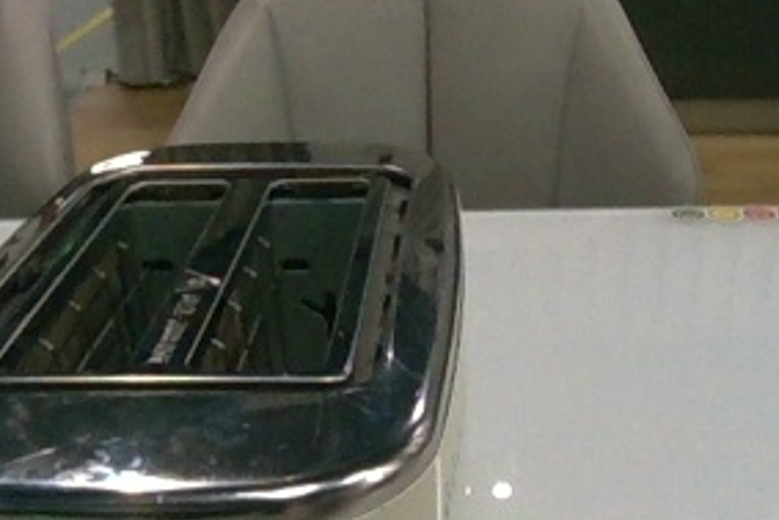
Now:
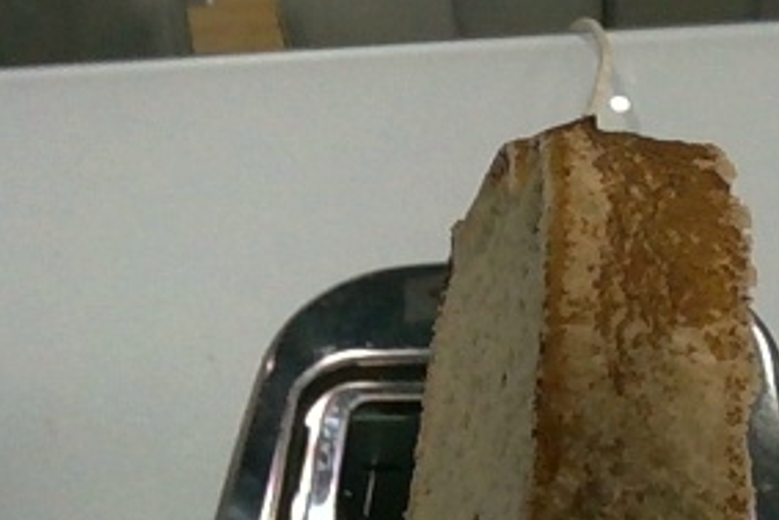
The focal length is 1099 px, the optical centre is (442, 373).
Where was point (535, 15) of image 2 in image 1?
hidden
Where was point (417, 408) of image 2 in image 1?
[183, 190]
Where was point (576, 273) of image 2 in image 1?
moved
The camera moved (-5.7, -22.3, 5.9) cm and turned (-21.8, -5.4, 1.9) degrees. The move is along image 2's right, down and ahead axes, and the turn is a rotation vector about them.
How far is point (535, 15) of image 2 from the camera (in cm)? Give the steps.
Same point in image 1: hidden, so can't triangulate
Depth ≈ 87.0 cm
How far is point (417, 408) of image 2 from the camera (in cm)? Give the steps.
Same point in image 1: (183, 190)
Lens distortion: small
Corrected for the turn = (183, 190) rotated by (21.8, 5.4, -1.9) degrees = (247, -276)
Shift in y = -276 - 408 = -684 px
Pixels from centre = -276 - 373 = -649 px
Depth = (focal length * move down - pixels from centre * move ahead) / shift = (1099 * (-22.3) - (-649) * 5.9) / (-684) = (-24507.7 - (-3829.1)) / (-684) = -20678.6 / (-684) = 30.2 cm
